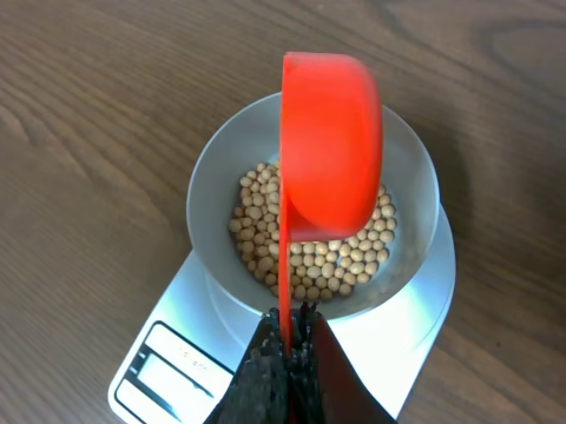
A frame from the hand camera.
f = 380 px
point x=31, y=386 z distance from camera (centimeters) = 26
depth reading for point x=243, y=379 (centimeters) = 7
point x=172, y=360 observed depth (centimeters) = 23
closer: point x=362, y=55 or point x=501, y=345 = point x=501, y=345
